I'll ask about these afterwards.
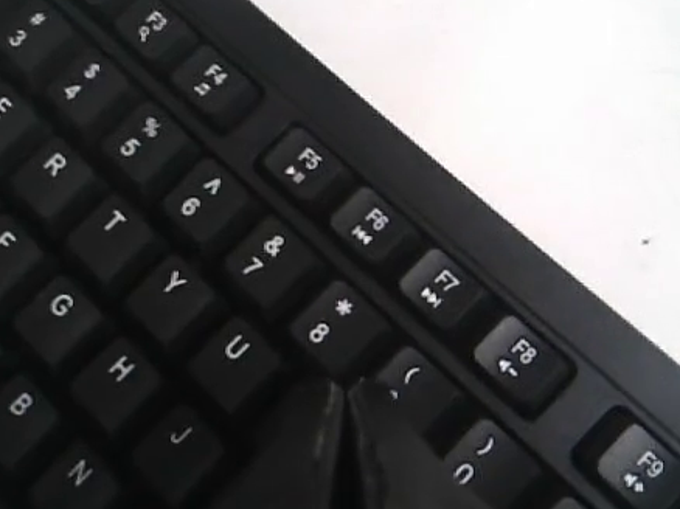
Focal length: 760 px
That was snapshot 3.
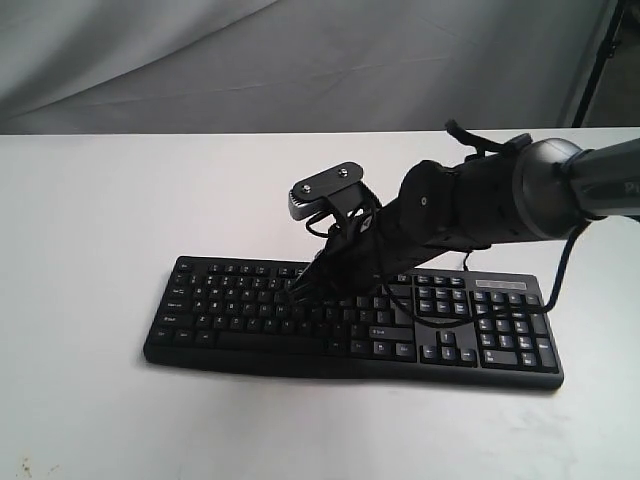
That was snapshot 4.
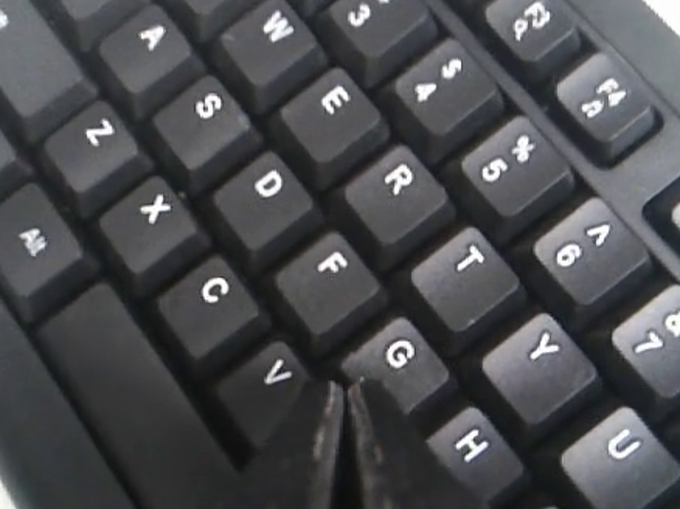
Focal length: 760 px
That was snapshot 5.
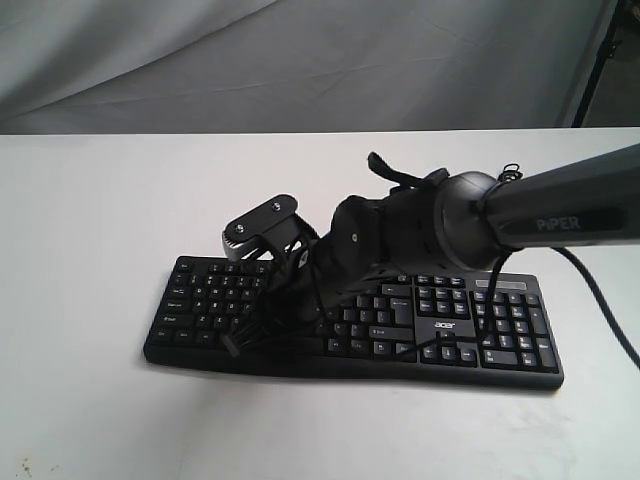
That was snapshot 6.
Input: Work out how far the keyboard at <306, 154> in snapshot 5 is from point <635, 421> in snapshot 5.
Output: I get 7.1 cm.
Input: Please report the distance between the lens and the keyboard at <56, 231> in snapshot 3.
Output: Estimated at 16.2 cm.
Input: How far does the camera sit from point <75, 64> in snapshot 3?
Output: Somewhere near 16.9 cm.
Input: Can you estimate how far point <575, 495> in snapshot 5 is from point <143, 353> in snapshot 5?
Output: Close to 7.6 cm.
